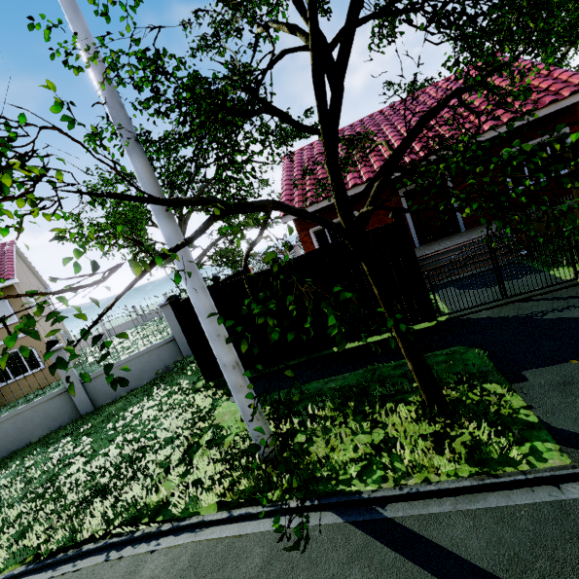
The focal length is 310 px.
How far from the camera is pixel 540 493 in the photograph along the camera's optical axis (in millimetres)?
2897

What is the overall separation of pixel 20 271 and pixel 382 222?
77.0 ft

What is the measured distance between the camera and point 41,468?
25.1 ft

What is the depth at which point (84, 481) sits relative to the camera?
243 inches

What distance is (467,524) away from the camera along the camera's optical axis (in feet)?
9.46

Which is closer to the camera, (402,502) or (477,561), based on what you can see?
(477,561)

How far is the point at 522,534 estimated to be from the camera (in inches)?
104

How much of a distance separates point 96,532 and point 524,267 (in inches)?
410

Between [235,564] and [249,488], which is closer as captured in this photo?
[235,564]

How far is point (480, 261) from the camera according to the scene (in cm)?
895

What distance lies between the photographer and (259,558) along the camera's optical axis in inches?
132

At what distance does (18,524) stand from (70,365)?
570cm

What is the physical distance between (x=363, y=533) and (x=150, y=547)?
2890 millimetres

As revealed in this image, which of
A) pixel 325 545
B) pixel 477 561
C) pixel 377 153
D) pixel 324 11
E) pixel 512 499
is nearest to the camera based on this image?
pixel 477 561

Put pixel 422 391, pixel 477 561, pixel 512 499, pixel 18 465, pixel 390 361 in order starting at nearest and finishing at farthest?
pixel 477 561 < pixel 512 499 < pixel 422 391 < pixel 390 361 < pixel 18 465

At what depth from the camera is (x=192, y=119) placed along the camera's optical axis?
3859mm

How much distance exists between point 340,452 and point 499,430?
1.96 metres

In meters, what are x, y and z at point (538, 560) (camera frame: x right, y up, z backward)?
(1.97, -2.14, -2.42)

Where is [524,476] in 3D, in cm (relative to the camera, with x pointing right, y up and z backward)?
(233, -186, -305)

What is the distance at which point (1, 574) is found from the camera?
4595 mm

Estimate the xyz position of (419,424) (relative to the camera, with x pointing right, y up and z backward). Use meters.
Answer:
(1.74, -1.80, -4.11)

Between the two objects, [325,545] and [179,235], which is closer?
[325,545]

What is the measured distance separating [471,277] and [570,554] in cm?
724
